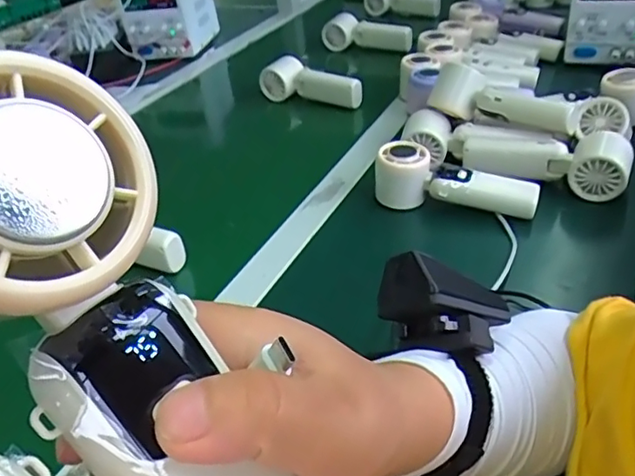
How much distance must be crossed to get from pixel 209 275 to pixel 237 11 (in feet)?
2.65

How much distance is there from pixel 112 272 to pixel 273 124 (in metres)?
0.82

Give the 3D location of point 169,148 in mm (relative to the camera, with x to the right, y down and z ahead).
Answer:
(-310, -187, 1192)

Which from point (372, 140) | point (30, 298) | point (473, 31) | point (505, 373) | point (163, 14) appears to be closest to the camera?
point (30, 298)

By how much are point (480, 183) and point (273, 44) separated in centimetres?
94.9

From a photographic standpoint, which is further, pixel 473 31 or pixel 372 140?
pixel 473 31

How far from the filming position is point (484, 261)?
1.846ft

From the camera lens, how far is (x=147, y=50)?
1147 millimetres

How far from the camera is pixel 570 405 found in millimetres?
291

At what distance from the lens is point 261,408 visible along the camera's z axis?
137 millimetres

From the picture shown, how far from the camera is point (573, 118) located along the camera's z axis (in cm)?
59.0

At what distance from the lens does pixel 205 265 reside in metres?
1.11

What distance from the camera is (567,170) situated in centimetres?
58.3

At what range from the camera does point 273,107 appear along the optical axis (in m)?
0.92

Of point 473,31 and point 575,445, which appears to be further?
point 473,31

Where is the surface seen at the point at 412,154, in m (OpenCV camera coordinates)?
(0.099, -0.087, 0.590)

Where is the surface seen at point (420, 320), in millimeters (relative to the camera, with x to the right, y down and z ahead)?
(46, 37, 253)

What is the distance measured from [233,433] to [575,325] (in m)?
0.24

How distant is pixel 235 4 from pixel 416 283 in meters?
1.46

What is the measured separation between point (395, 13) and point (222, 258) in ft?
2.44

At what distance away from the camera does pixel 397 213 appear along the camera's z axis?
1.993ft

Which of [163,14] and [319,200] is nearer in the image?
[319,200]

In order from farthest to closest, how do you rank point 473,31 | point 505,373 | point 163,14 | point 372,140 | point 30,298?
point 163,14 → point 473,31 → point 372,140 → point 505,373 → point 30,298
